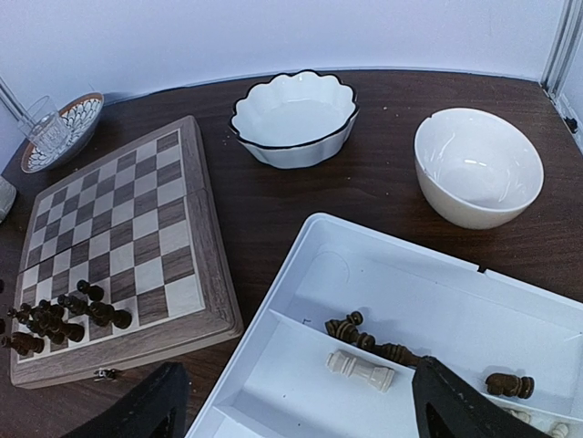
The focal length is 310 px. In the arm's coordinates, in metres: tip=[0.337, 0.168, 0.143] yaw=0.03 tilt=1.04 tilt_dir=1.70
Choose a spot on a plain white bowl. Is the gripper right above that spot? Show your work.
Plain white bowl: pixel (478, 164)
Spot straight below the gripper: (333, 395)
Offset right in the picture ≈ 0.161 m
Offset up in the picture ≈ 0.183 m
Picture right, in the arm's axes = (cos(yaw), sin(yaw)) = (cos(0.03), sin(0.03)) = (1.000, 0.030)
Picture up, in the arm's axes = (-sin(yaw), cos(yaw)) = (-0.030, 1.000)
Move = offset right × picture right + offset up × picture up = 0.161 × (1.000, 0.030) + 0.183 × (-0.030, 1.000) = (0.156, 0.188) m
Goal = tip + move = (0.337, 0.168) + (0.156, 0.188) = (0.493, 0.356) m
Length of the move = √(0.156² + 0.188²) = 0.244 m
Lined up (within 0.02 m)? 0.244 ≥ 0.02, so no
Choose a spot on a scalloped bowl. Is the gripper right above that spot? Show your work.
Scalloped bowl: pixel (293, 113)
Spot straight below the gripper: (333, 395)
Offset right in the picture ≈ -0.024 m
Offset up in the picture ≈ 0.304 m
Picture right, in the arm's axes = (cos(yaw), sin(yaw)) = (cos(0.03), sin(0.03)) = (1.000, 0.030)
Picture up, in the arm's axes = (-sin(yaw), cos(yaw)) = (-0.030, 1.000)
Move = offset right × picture right + offset up × picture up = -0.024 × (1.000, 0.030) + 0.304 × (-0.030, 1.000) = (-0.033, 0.303) m
Goal = tip + move = (0.337, 0.168) + (-0.033, 0.303) = (0.304, 0.471) m
Length of the move = √((-0.033)² + 0.303²) = 0.305 m
Lined up (within 0.02 m)? 0.305 ≥ 0.02, so no
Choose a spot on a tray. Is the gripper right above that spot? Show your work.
Tray: pixel (301, 275)
Spot straight below the gripper: (333, 395)
Offset right in the picture ≈ -0.020 m
Offset up in the picture ≈ 0.095 m
Picture right, in the arm's axes = (cos(yaw), sin(yaw)) = (cos(0.03), sin(0.03)) = (1.000, 0.030)
Picture up, in the arm's axes = (-sin(yaw), cos(yaw)) = (-0.030, 1.000)
Move = offset right × picture right + offset up × picture up = -0.020 × (1.000, 0.030) + 0.095 × (-0.030, 1.000) = (-0.023, 0.094) m
Goal = tip + move = (0.337, 0.168) + (-0.023, 0.094) = (0.314, 0.262) m
Length of the move = √((-0.023)² + 0.094²) = 0.097 m
Lined up (within 0.02 m)? 0.097 ≥ 0.02, so no
